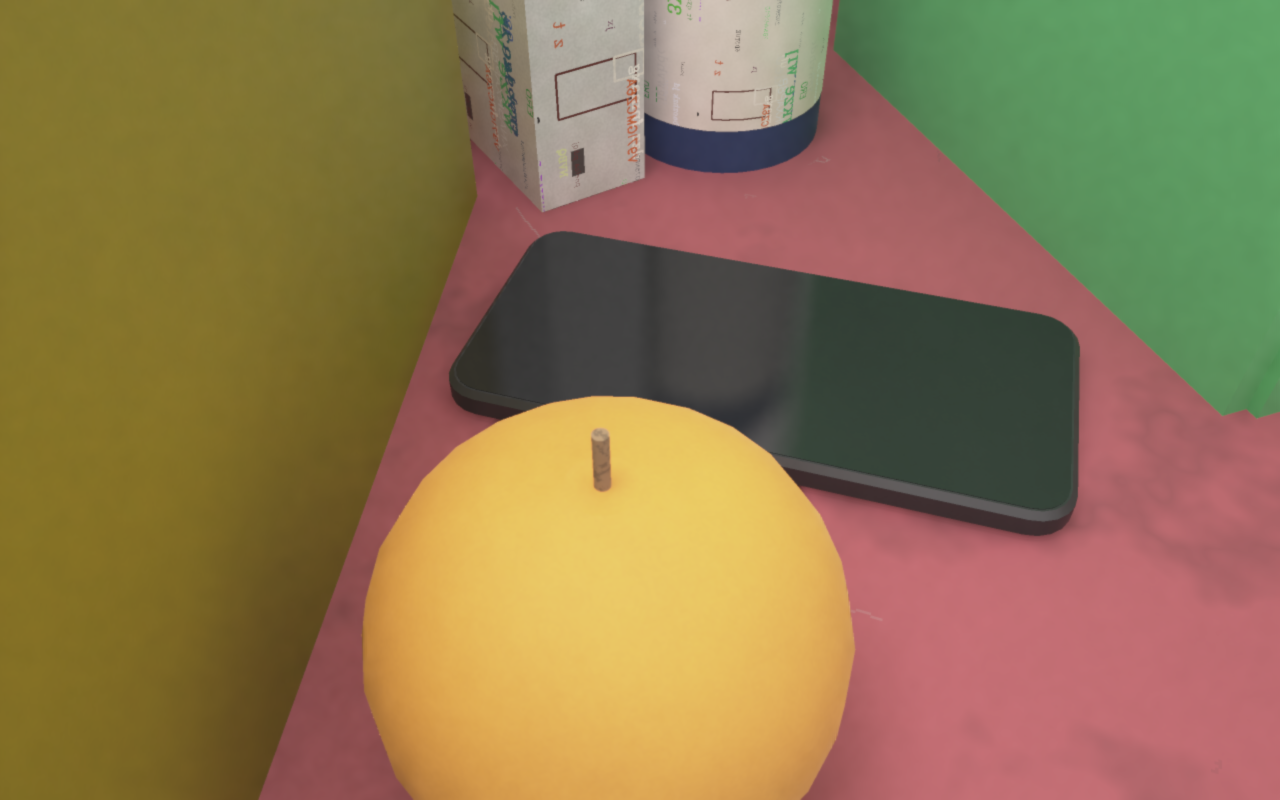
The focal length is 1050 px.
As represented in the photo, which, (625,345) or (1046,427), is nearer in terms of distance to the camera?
(1046,427)

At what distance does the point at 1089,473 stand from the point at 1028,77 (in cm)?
12.1

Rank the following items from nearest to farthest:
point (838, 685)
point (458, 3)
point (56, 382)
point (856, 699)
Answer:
point (56, 382) < point (838, 685) < point (856, 699) < point (458, 3)

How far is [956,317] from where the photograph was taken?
0.273m

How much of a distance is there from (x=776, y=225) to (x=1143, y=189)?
0.101 m

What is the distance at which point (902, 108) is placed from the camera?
36.5 centimetres

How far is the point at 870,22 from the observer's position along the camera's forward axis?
372 millimetres

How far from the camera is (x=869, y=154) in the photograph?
0.347 meters

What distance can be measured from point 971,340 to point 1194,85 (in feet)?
0.250

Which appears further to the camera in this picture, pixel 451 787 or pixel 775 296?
pixel 775 296

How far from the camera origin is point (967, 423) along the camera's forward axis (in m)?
0.246

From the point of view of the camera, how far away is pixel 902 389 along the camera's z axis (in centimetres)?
25.4

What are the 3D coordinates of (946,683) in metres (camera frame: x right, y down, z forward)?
(0.060, 0.055, 0.206)

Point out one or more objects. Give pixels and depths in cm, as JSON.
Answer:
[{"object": "phone", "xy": [798, 373], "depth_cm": 25.8}]

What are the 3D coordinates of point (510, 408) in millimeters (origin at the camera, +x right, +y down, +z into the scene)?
(-31, 2, 253)

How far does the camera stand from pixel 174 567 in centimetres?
15.5

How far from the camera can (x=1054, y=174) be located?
11.69 inches

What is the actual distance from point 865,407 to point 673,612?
125 millimetres
